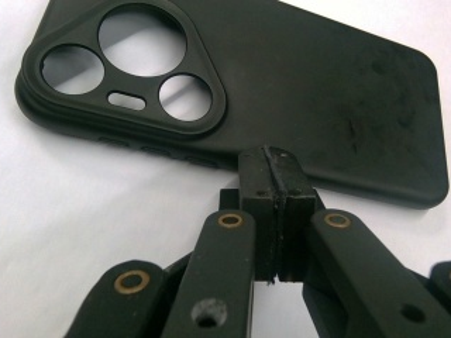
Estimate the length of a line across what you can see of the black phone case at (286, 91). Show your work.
True span ≈ 16.2 cm
Opposite edges: (35, 40), (442, 124)
Span in pixels = √((442 − 35)² + (124 − 40)²) = 416 px
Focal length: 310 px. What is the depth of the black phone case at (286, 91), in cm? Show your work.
Depth = focal length × true span ÷ span in pixels = 310 × 16.2 ÷ 416 = 12.1 cm
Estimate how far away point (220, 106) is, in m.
0.10
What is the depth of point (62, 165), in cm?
9.9
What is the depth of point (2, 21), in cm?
10.7
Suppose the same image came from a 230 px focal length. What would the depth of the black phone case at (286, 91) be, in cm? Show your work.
Depth = focal length × true span ÷ span in pixels = 230 × 16.2 ÷ 416 = 9.0 cm
